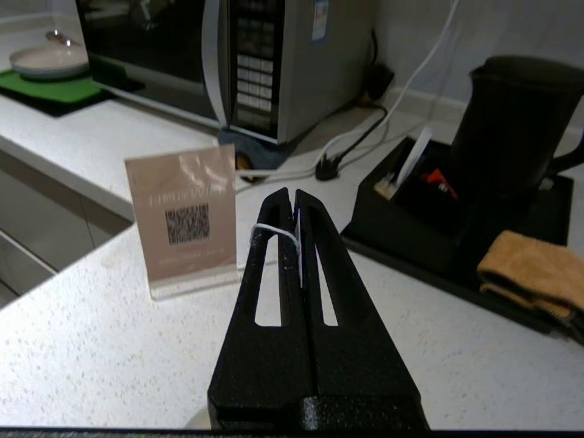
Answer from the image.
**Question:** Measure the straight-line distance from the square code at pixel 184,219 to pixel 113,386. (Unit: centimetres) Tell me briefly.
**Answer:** The square code at pixel 184,219 and pixel 113,386 sit about 16 cm from each other.

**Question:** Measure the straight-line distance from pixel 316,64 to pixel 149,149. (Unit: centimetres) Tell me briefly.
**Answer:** Pixel 316,64 and pixel 149,149 sit about 31 cm from each other.

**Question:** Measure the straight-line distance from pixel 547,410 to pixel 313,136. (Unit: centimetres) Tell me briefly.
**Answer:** Pixel 547,410 and pixel 313,136 sit about 53 cm from each other.

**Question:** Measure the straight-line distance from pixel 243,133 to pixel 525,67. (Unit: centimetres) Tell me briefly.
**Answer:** Pixel 243,133 and pixel 525,67 sit about 40 cm from each other.

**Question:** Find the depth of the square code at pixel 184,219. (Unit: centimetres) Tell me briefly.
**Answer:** The square code at pixel 184,219 appears at a camera distance of 39 cm.

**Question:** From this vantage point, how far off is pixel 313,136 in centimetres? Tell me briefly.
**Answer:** The range from the camera to pixel 313,136 is 74 cm.

